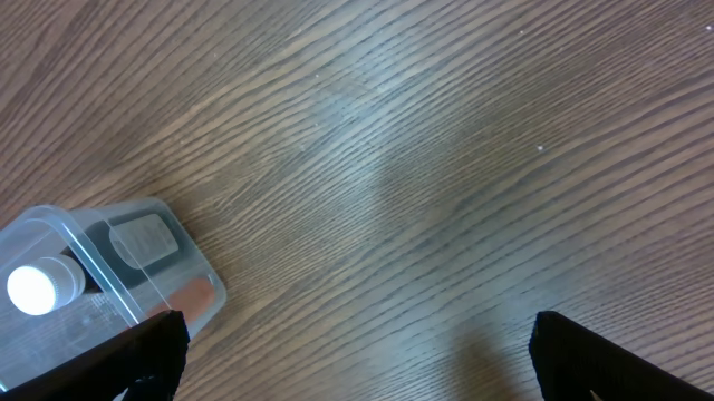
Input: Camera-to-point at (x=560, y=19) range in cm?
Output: about 23.1 cm
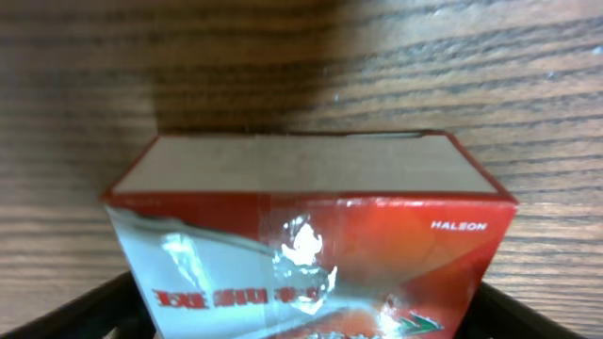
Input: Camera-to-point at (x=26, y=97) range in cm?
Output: about 7.2 cm
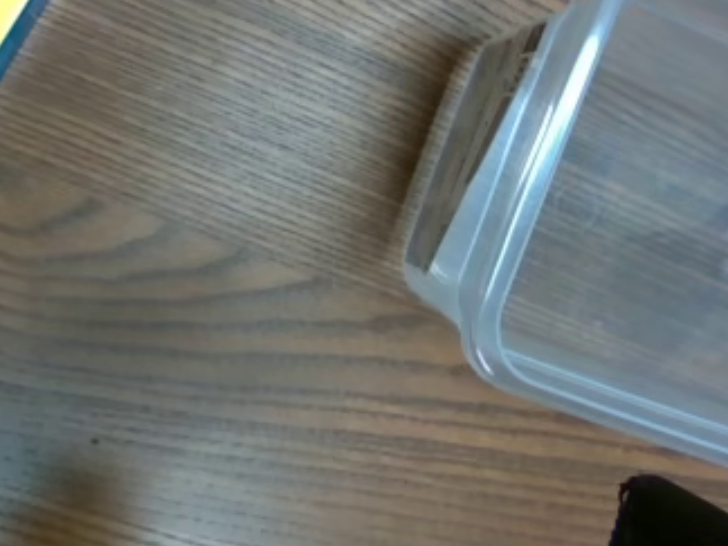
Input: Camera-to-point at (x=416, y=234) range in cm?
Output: about 30.4 cm
